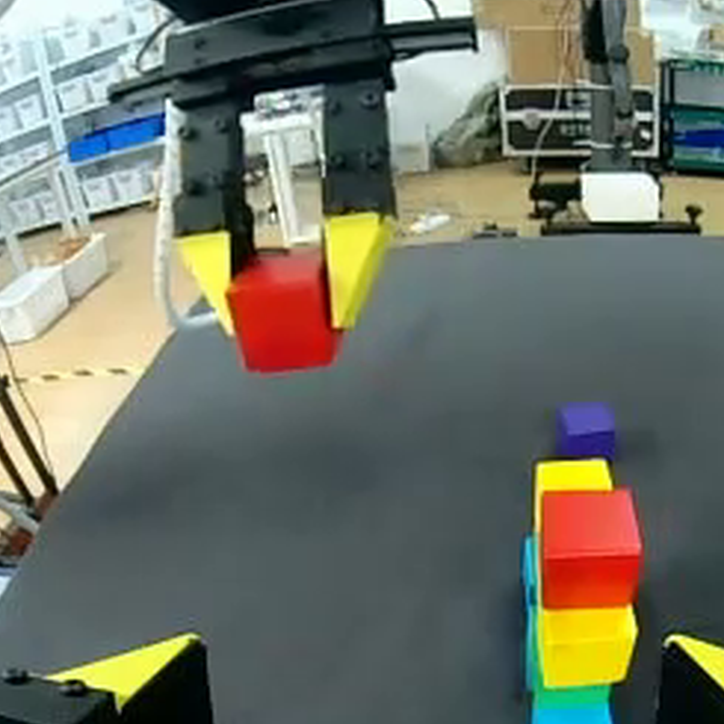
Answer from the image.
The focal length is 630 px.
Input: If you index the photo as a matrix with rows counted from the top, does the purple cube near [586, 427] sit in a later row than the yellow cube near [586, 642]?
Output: No.
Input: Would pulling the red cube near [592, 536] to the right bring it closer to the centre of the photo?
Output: No.
